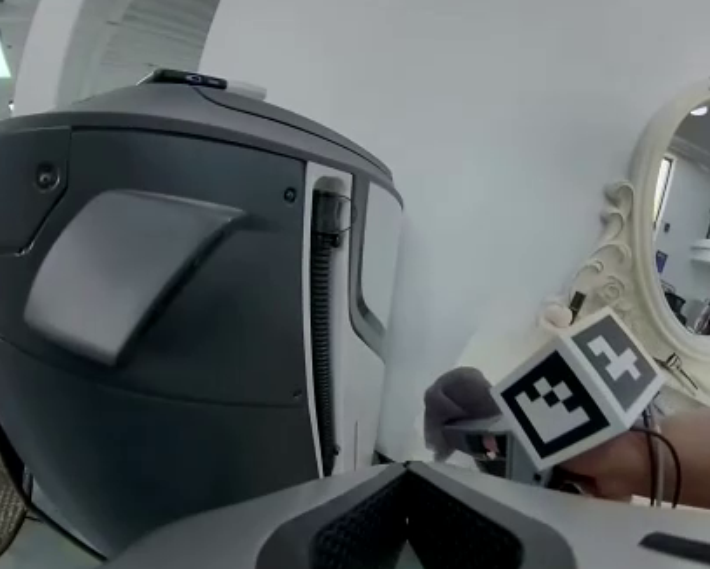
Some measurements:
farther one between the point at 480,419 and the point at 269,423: the point at 269,423
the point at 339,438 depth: 42.0 cm
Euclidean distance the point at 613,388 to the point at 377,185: 34.7 cm
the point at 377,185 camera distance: 36.4 cm
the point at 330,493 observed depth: 7.1 cm
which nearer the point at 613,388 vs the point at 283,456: the point at 613,388
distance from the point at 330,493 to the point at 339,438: 40.5 cm
